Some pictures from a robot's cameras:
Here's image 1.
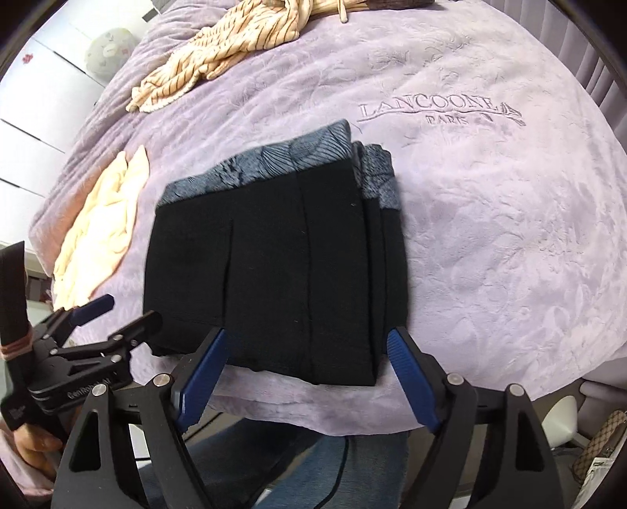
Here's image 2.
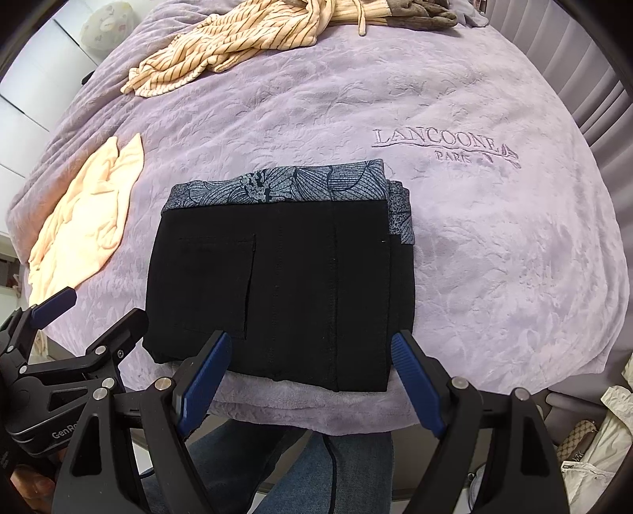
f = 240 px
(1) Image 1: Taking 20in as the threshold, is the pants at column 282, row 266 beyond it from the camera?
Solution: No
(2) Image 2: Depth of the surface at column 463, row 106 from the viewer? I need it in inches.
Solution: 11.1in
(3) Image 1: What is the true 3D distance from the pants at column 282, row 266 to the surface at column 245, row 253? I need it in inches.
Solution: 1.5in
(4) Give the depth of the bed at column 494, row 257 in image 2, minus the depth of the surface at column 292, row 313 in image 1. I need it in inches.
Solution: 1.5in
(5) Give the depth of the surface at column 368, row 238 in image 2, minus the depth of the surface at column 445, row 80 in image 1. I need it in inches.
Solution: -1.4in
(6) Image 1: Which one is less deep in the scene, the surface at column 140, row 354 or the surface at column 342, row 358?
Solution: The surface at column 342, row 358
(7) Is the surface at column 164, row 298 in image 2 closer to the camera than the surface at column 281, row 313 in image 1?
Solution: No
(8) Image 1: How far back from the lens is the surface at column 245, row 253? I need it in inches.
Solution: 7.9in
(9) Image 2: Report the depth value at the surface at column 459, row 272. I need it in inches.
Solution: 8.9in
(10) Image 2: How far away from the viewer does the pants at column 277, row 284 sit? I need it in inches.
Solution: 8.4in
